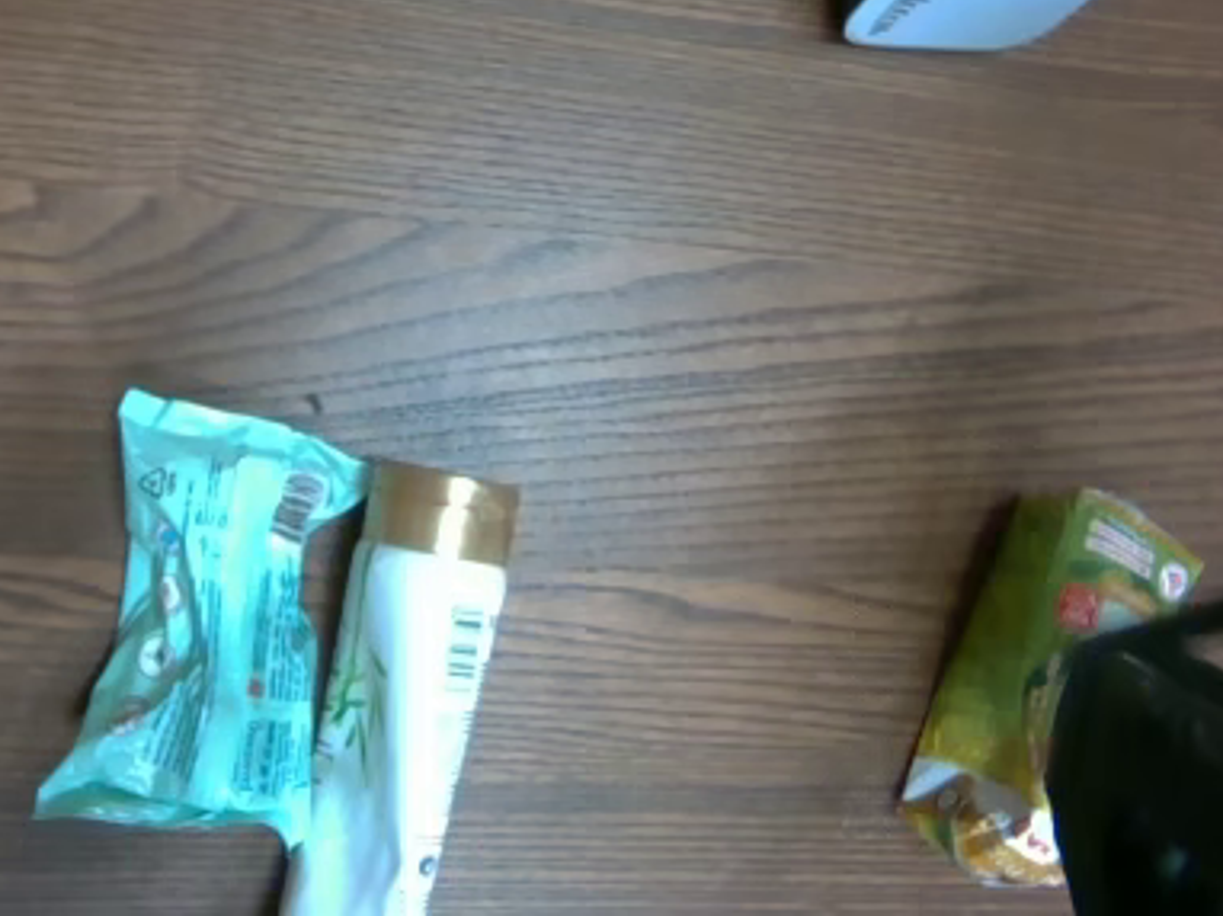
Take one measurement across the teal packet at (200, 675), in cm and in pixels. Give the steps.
True size: about 12.3 cm
Edge pixels: (168, 826), (254, 421)
Apparent size = sqrt((254 - 168)^2 + (826 - 421)^2) = 414 px
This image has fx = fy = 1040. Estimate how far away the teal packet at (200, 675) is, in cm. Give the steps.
Depth = focal length * true size / apparent size = 1040 * 12.3 / 414 = 30.9 cm
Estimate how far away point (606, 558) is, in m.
0.369
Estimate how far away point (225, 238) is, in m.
0.354
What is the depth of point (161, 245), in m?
0.350
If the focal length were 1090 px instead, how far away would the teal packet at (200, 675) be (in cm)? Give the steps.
Depth = focal length * true size / apparent size = 1090 * 12.3 / 414 = 32.4 cm
